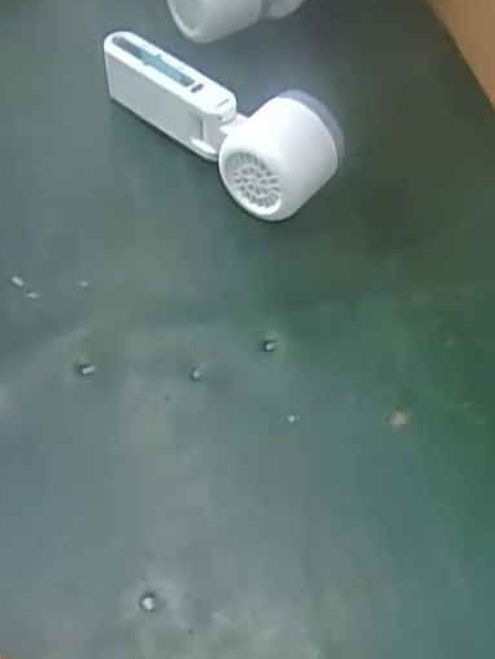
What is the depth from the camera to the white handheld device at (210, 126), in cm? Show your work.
Edges: (113, 32), (309, 199)
Physical size across the line of sight ≈ 15.9 cm
Size in the image = sqrt((309 - 113)^2 + (199 - 32)^2) = 257 px
Focal length ≈ 830 px
Depth = focal length * physical size / size in the image = 830 * 15.9 / 257 = 51.4 cm
